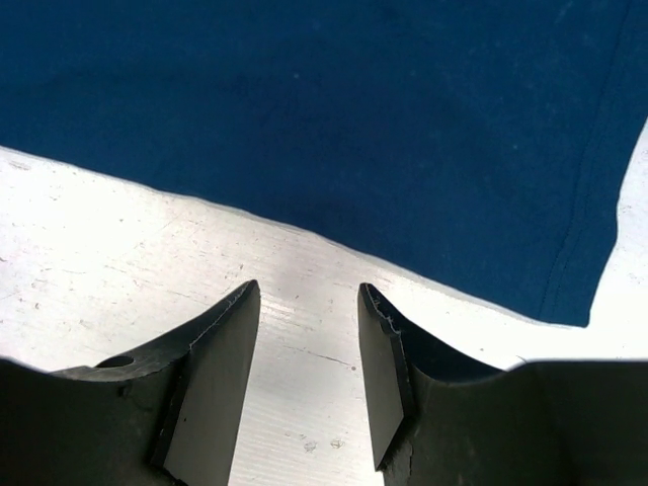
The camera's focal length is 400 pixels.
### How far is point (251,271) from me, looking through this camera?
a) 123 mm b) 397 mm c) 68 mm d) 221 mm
d

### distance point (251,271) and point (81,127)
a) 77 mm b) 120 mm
b

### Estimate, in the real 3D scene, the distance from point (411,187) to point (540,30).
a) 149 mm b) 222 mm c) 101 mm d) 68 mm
c

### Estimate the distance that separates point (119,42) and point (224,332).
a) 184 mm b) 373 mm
a

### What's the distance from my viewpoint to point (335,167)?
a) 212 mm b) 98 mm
a

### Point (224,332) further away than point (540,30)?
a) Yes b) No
b

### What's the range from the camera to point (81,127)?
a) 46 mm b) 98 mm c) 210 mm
c

